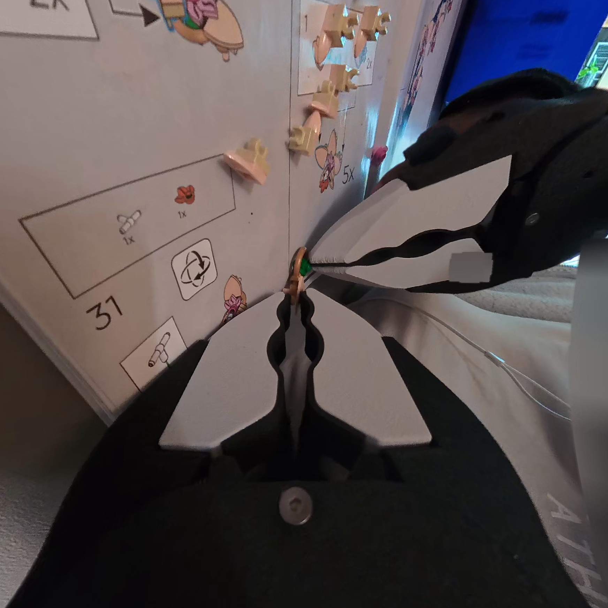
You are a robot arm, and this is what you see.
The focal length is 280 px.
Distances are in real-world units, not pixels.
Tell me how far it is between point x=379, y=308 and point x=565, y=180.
Approximately 133 millimetres.
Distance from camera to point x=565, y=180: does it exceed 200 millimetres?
No.
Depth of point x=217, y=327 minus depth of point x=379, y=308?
Approximately -124 millimetres.
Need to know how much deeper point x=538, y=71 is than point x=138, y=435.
Approximately 77 millimetres.
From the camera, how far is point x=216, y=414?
Approximately 69 millimetres.
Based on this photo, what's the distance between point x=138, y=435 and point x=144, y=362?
Approximately 24 millimetres.
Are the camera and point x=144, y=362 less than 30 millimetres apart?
No.
